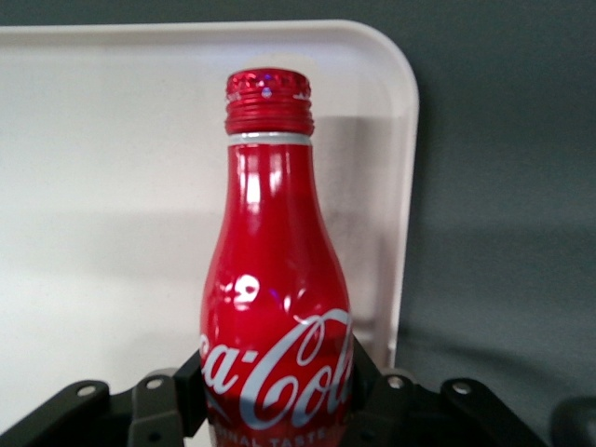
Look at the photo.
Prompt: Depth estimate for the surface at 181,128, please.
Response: 18.0 cm

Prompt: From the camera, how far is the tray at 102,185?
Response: 19.0 cm

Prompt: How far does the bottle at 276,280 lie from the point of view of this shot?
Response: 10.0 cm

